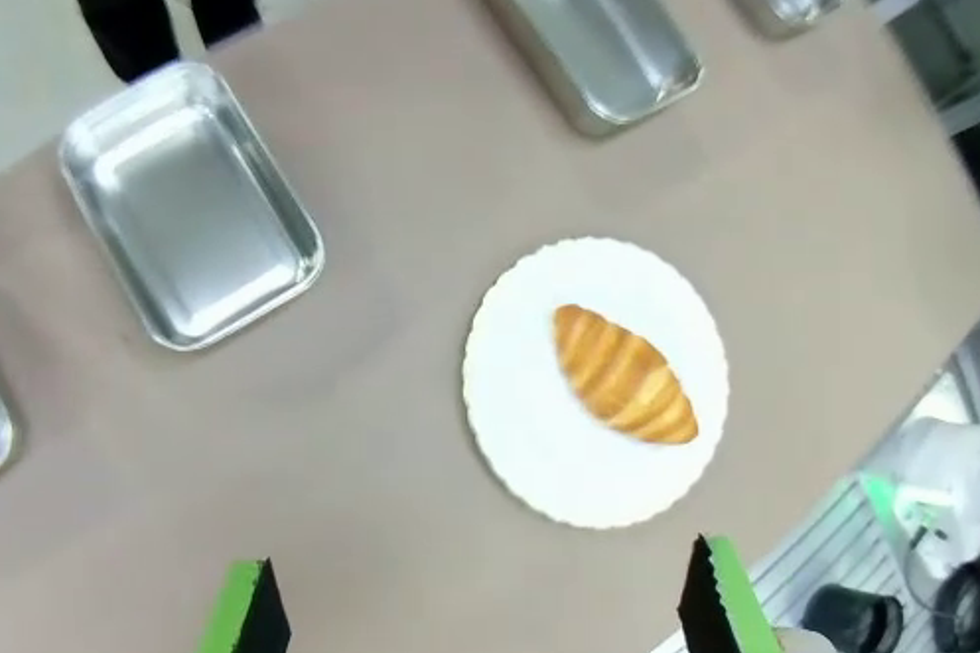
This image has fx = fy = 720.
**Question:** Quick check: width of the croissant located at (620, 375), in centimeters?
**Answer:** 6.6

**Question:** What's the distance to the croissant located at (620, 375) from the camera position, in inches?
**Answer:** 20.0

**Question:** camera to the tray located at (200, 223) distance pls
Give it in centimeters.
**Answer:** 49.2

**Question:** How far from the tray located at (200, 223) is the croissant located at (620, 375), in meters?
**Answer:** 0.324

